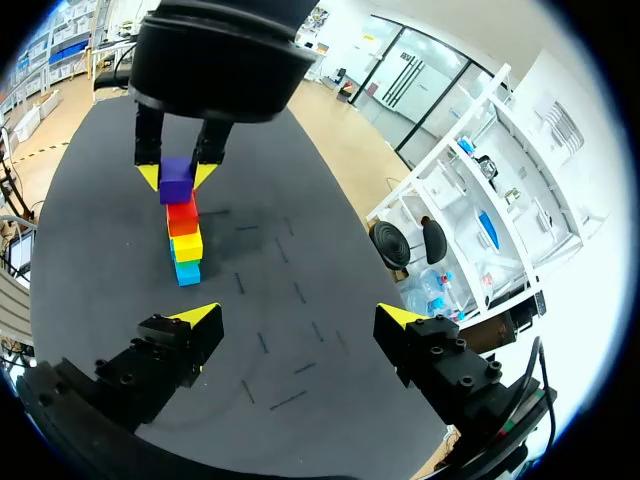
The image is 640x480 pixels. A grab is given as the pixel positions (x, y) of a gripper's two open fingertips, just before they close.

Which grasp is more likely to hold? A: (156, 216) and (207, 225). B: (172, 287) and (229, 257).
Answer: A

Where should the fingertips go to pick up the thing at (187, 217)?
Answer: [[159, 234], [208, 224]]

